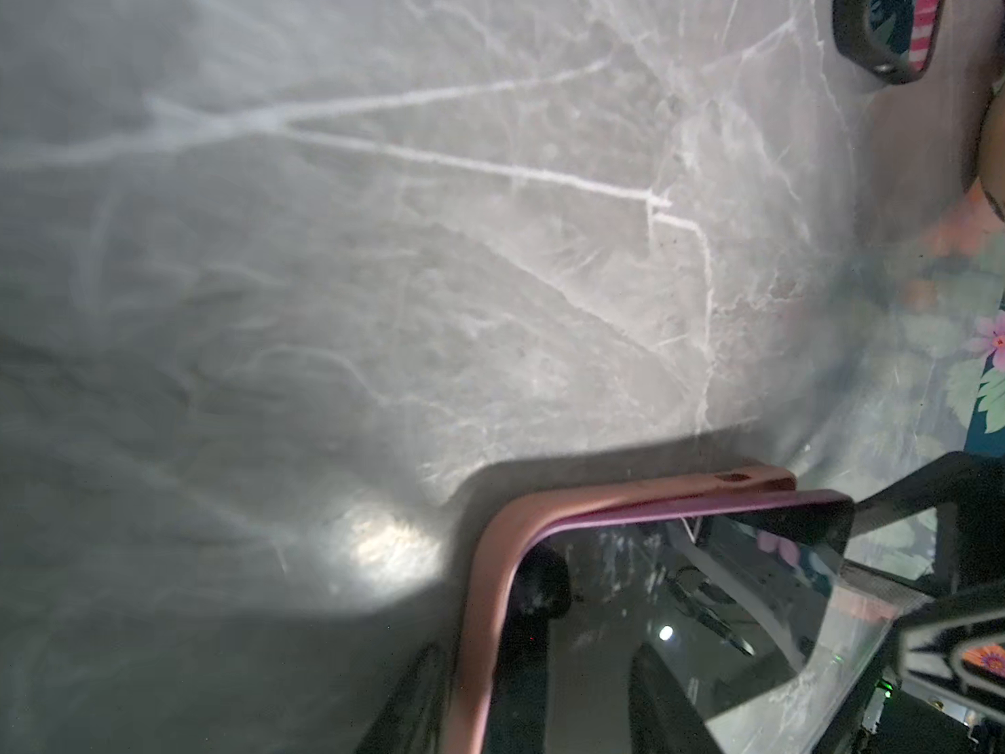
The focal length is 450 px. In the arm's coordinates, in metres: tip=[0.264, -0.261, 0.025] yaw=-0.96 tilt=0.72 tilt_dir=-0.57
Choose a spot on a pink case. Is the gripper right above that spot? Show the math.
Pink case: at (710, 499)
Spot straight below the gripper: (530, 666)
Gap right in the picture: about 0.060 m
Gap up in the picture: about 0.021 m
Picture right, in the arm's axes = (cos(yaw), sin(yaw)) = (cos(-0.96), sin(-0.96)) = (0.574, -0.819)
Picture up, in the arm's axes = (-sin(yaw), cos(yaw)) = (0.819, 0.574)
Move = gap right * picture right + gap up * picture up = 0.060 * (0.574, -0.819) + 0.021 * (0.819, 0.574) = (0.052, -0.037) m
Target = tip + move = (0.264, -0.261) + (0.052, -0.037) = (0.316, -0.298) m
Length of the move = sqrt(0.052^2 + (-0.037)^2) = 0.064 m
Lined up (within 0.02 m)? 0.064 >= 0.02, so no
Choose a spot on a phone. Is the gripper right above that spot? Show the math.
Phone: at (710, 578)
Spot straight below the gripper: (530, 666)
Gap right in the picture: about 0.057 m
Gap up in the picture: about 0.000 m
Picture right, in the arm's axes = (cos(yaw), sin(yaw)) = (cos(-0.96), sin(-0.96)) = (0.574, -0.819)
Picture up, in the arm's axes = (-sin(yaw), cos(yaw)) = (0.819, 0.574)
Move = gap right * picture right + gap up * picture up = 0.057 * (0.574, -0.819) + 0.000 * (0.819, 0.574) = (0.033, -0.047) m
Target = tip + move = (0.264, -0.261) + (0.033, -0.047) = (0.297, -0.308) m
Length of the move = sqrt(0.033^2 + (-0.047)^2) = 0.057 m
Lined up (within 0.02 m)? 0.057 >= 0.02, so no
